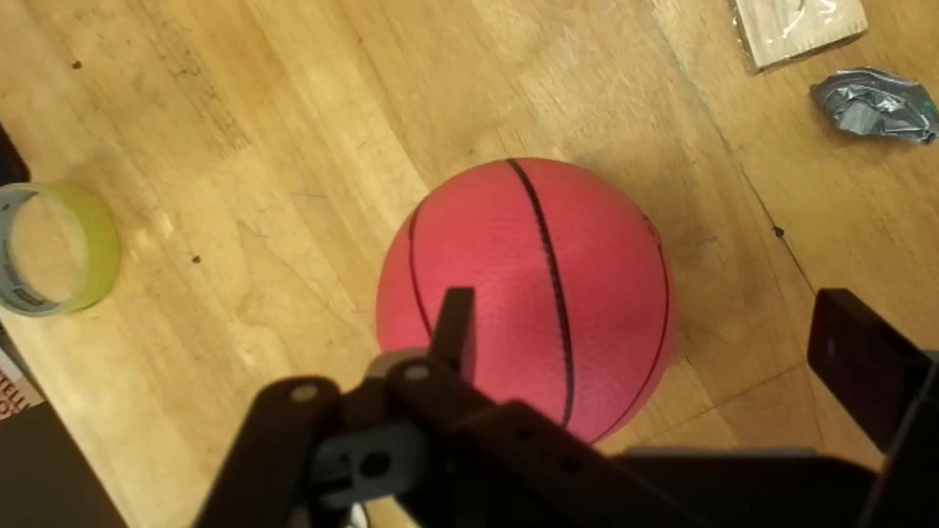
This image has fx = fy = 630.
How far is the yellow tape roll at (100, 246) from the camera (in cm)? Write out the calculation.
True size ≈ 8.6 cm
Opposite edges: (49, 182), (49, 315)
Size in the image = 315 - 182 = 133 px
Depth = focal length · true size / size in the image = 630 · 8.6 / 133 = 40.7 cm
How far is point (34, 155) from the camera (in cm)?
39.9
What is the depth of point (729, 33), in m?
0.321
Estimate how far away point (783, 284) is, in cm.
33.1
